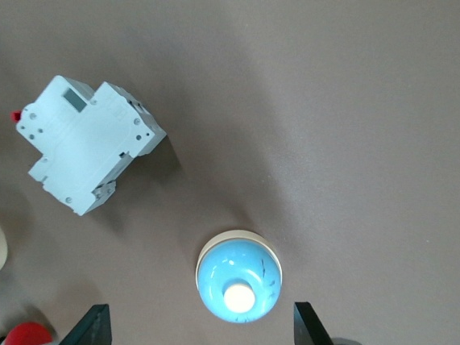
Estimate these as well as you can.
The estimated width of the blue dome-shaped bell is 0.058 meters.
Measured from the camera, the farther of the red-capped push button and the white plastic circuit breaker is the red-capped push button.
Measured from the camera, the blue dome-shaped bell is 0.202 meters away.
